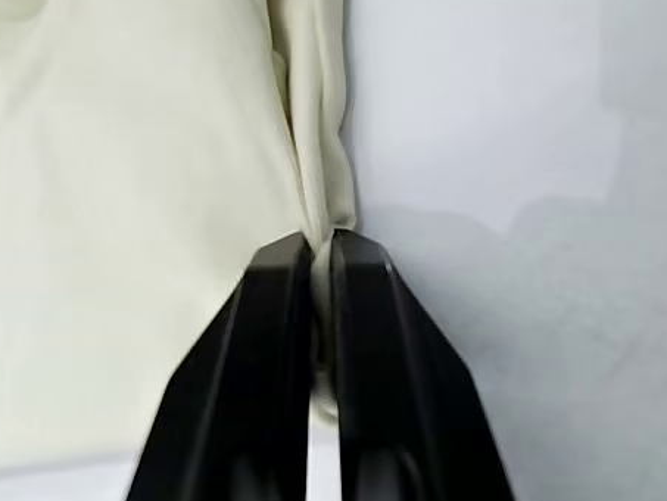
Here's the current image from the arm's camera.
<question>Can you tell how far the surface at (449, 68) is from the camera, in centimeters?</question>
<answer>About 9 centimeters from the camera.</answer>
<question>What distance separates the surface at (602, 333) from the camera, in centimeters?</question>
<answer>The camera is 7 centimeters from the surface at (602, 333).</answer>
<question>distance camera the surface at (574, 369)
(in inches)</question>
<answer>Close to 3 inches.</answer>
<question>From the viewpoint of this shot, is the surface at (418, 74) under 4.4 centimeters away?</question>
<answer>No.</answer>
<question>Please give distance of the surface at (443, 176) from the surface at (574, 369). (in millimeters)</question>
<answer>I'd say 42 millimeters.</answer>
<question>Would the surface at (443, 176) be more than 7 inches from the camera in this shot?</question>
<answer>No.</answer>
